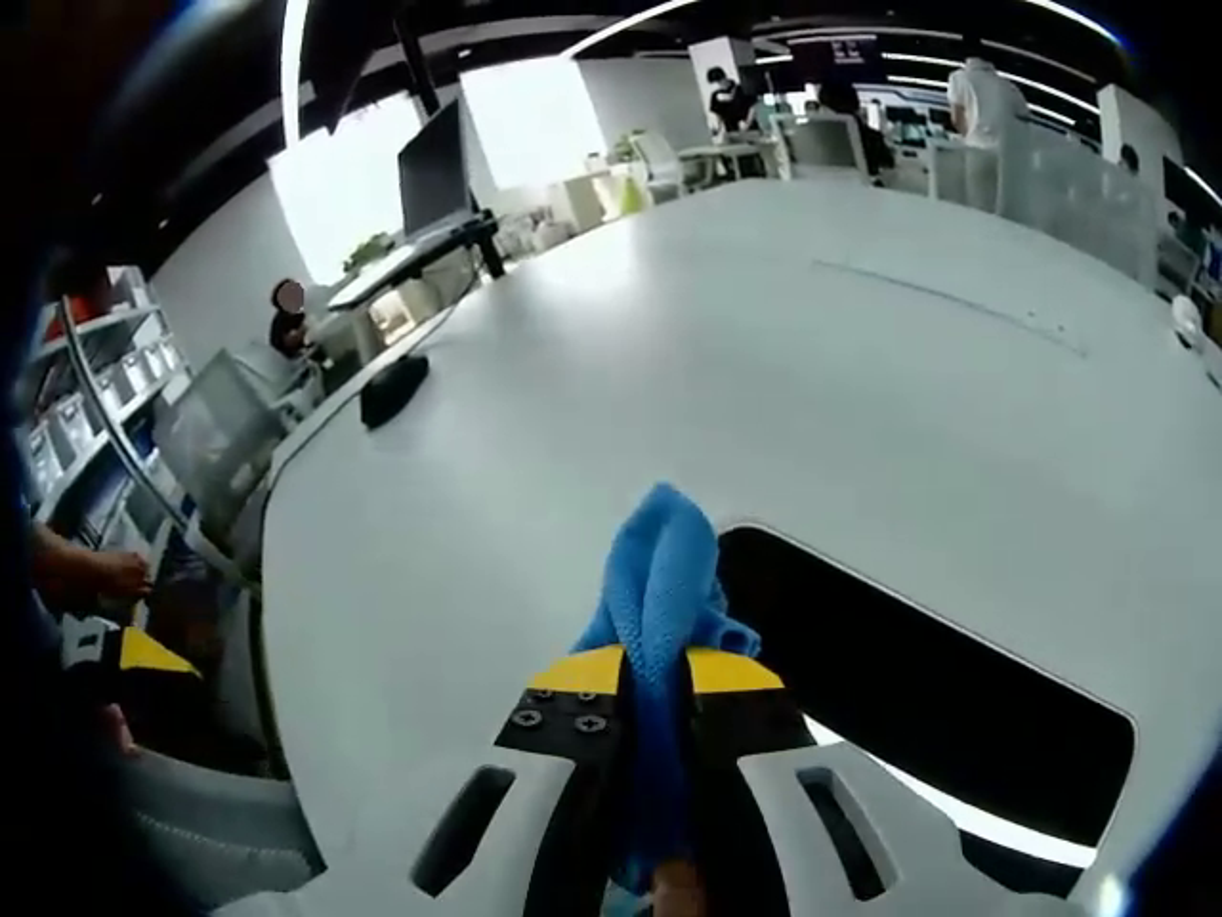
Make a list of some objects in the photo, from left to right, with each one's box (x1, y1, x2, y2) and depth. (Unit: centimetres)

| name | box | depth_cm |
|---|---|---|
| green potted plant | [344, 233, 393, 273] | 189.1 |
| black computer mouse | [359, 353, 430, 430] | 32.7 |
| black monitor | [399, 101, 472, 237] | 51.6 |
| green potted plant | [607, 128, 643, 164] | 307.0 |
| gray mesh office chair | [628, 132, 712, 203] | 272.1 |

